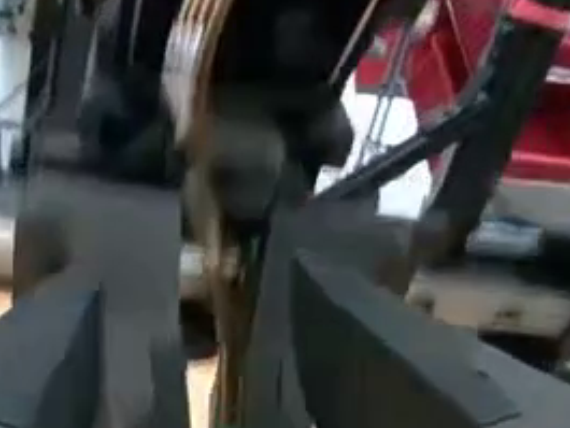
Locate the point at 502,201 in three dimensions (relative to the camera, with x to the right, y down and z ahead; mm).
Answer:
(45, -3, 163)

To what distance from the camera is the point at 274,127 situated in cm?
15.0

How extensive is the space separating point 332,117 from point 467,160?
20.48 inches

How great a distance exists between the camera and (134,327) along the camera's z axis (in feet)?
0.384

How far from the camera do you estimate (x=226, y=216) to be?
0.142 meters

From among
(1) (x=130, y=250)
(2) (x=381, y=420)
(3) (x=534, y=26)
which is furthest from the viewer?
(3) (x=534, y=26)

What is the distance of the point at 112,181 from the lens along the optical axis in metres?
0.130

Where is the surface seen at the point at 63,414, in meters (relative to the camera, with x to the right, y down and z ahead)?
(-0.023, 0.021, 0.072)

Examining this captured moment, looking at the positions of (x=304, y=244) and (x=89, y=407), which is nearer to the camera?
(x=89, y=407)

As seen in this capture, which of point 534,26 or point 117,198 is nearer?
point 117,198

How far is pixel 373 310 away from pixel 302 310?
1.8cm

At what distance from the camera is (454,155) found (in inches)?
25.99

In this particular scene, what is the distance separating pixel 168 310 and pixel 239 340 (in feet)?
0.051

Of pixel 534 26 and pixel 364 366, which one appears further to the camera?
pixel 534 26

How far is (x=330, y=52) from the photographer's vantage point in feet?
0.485

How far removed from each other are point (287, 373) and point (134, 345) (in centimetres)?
2.6

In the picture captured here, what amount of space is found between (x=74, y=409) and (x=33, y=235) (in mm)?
52

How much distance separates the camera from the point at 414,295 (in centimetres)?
16.4

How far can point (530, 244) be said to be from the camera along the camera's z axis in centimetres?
17.5

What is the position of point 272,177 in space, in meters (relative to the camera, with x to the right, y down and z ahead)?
(-0.003, -0.008, 0.144)

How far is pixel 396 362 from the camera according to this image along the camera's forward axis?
76 mm

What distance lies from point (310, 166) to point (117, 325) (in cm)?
6.0

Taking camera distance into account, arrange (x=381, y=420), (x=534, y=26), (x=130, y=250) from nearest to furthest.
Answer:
1. (x=381, y=420)
2. (x=130, y=250)
3. (x=534, y=26)
